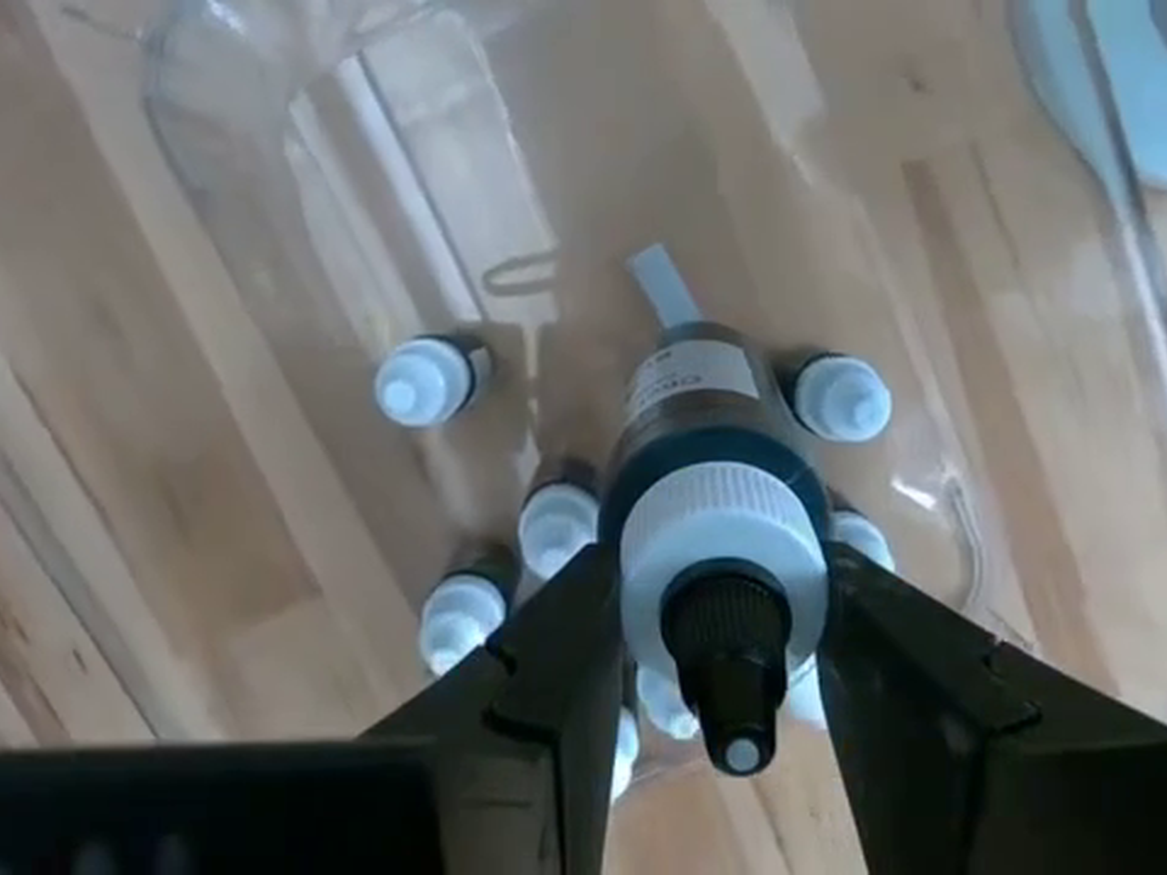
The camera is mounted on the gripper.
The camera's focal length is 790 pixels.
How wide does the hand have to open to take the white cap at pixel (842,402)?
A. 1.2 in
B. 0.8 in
B
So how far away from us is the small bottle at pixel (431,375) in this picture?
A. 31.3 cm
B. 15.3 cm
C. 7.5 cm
B
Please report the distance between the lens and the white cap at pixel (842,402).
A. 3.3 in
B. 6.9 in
B
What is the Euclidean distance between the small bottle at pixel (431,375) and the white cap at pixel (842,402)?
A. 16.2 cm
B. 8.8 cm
B
